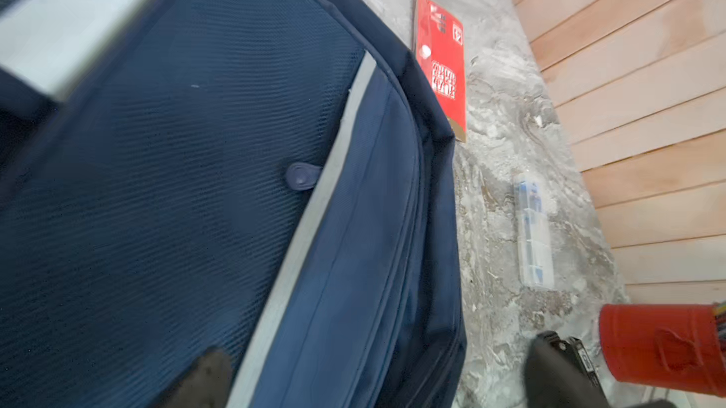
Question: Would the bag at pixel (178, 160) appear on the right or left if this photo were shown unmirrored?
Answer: left

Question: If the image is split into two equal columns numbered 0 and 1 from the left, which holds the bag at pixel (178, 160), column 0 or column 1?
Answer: column 0

